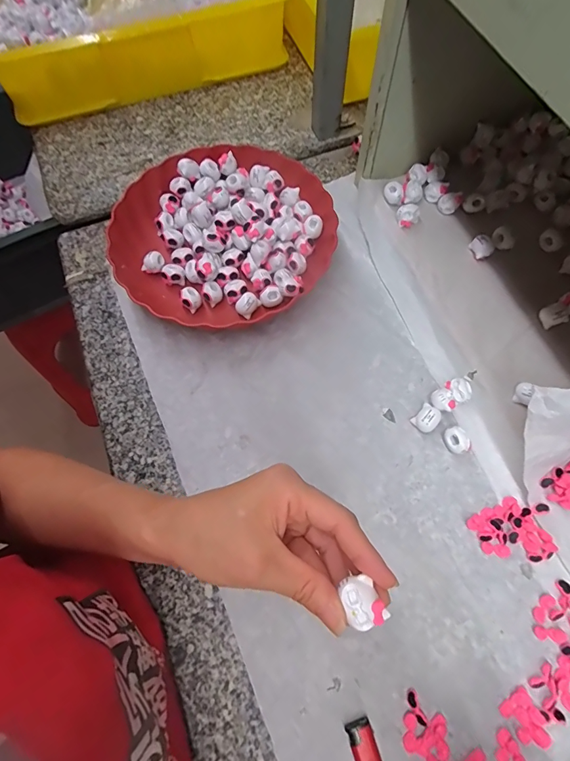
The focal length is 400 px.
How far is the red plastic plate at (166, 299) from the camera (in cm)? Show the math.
Opposite edges: (106, 237), (338, 237)
Real size ~ 26.6 cm
Apparent size = 338 - 106 = 232 px
Depth = focal length * real size / apparent size = 400 * 26.6 / 232 = 45.9 cm
